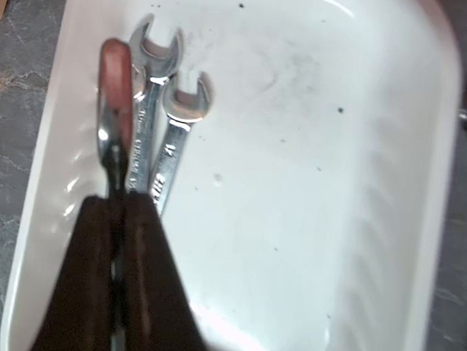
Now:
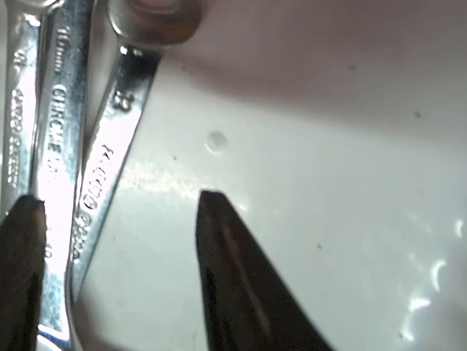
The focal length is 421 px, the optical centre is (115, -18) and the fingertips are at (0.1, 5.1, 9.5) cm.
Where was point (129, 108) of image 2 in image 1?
[172, 155]
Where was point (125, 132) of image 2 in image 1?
[171, 168]
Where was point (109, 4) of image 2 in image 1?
[164, 100]
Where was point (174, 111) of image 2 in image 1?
[195, 160]
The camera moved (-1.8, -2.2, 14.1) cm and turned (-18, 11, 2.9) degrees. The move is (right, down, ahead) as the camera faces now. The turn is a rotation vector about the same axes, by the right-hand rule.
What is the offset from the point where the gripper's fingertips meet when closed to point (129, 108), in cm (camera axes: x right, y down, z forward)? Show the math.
Same point in image 1: (172, 155)
Lens distortion: small, but non-square pixels can throw off triangulation
Depth ~ 12.8 cm
Right of the camera ~ 0.4 cm
Down from the camera ~ 3.6 cm
Offset = (right, down, depth) - fingertips = (0.4, 3.6, 12.8) - (0.1, 5.1, 9.5) = (0.3, -1.5, 3.3) cm
Is that point where the fingertips would close? no
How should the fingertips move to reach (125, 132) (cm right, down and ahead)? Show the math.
Same point in image 1: (171, 168)
Lens distortion: small, but non-square pixels can throw off triangulation
Depth ~ 12.9 cm
Right of the camera ~ 0.3 cm
Down from the camera ~ 4.3 cm
Offset = (right, down, depth) - fingertips = (0.3, 4.3, 12.9) - (0.1, 5.1, 9.5) = (0.2, -0.8, 3.4) cm
Is that point where the fingertips would close? no
